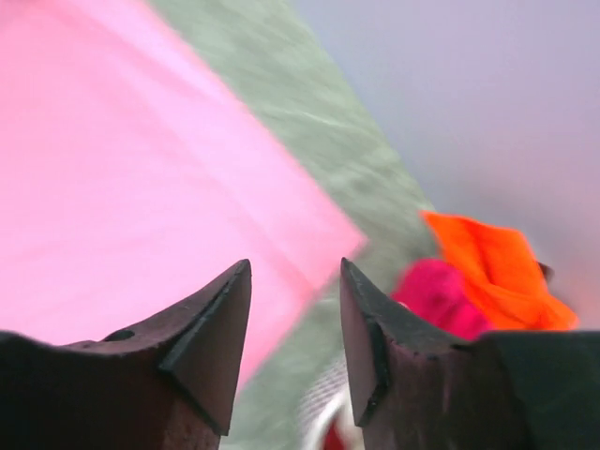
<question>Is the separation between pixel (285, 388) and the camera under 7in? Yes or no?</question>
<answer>no</answer>
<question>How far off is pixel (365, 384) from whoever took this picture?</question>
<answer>about 3.3in</answer>
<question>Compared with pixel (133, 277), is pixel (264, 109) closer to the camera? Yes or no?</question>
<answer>no</answer>
